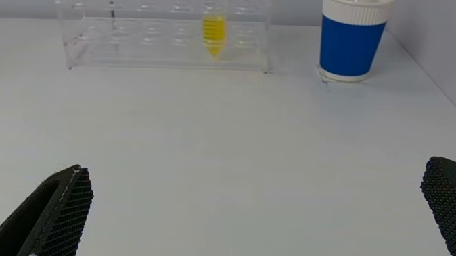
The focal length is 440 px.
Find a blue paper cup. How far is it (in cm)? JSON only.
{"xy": [353, 19], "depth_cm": 45.3}
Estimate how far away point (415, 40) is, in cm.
56.7
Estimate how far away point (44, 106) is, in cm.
43.7
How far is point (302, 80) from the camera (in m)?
0.504
